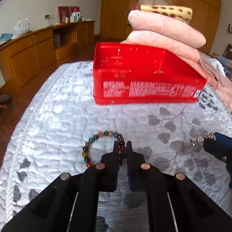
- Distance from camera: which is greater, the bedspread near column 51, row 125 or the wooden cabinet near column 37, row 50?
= wooden cabinet
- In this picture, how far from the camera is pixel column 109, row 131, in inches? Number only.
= 6.6
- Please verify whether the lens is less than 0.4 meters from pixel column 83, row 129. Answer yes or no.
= Yes.
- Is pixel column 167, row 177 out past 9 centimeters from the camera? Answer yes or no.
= No.
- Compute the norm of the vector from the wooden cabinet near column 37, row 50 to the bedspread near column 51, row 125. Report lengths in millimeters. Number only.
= 1508
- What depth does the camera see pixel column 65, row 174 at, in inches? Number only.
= 2.6
